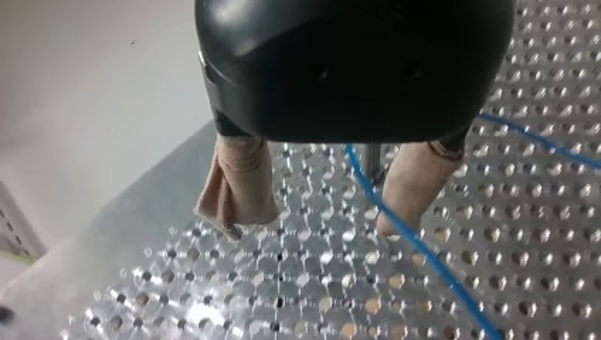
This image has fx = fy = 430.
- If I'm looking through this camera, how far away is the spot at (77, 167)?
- The spot at (77, 167) sits about 113.9 cm away.
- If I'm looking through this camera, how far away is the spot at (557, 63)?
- The spot at (557, 63) sits about 30.0 cm away.
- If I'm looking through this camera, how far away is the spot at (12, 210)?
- The spot at (12, 210) sits about 110.8 cm away.
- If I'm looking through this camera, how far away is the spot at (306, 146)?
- The spot at (306, 146) sits about 29.7 cm away.
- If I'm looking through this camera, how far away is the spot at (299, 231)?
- The spot at (299, 231) sits about 27.4 cm away.
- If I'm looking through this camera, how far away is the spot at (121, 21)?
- The spot at (121, 21) sits about 132.6 cm away.
